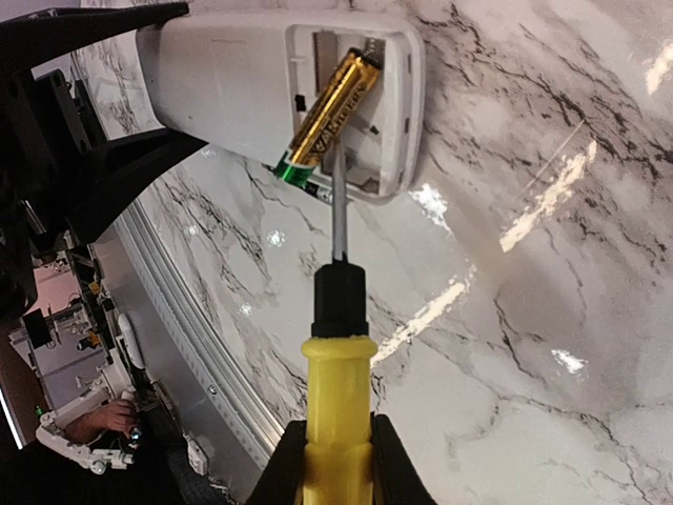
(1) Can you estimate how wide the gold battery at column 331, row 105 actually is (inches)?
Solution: 0.4 inches
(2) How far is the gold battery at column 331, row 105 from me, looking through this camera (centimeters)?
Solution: 9.0 centimeters
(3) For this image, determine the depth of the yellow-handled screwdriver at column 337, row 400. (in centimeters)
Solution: 7.7 centimeters
